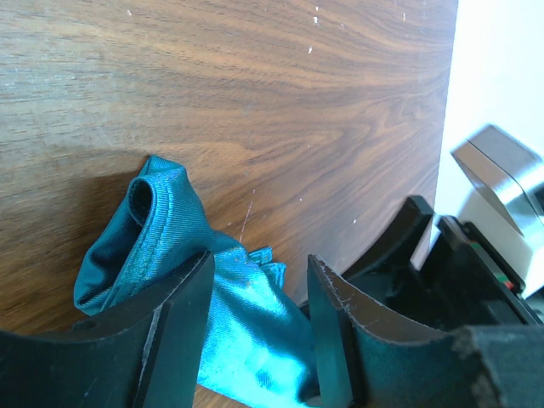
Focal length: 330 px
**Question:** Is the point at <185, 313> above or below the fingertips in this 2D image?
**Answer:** below

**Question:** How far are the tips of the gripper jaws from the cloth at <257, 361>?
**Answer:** ~6.2 cm

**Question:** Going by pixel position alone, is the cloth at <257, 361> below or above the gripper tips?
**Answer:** below

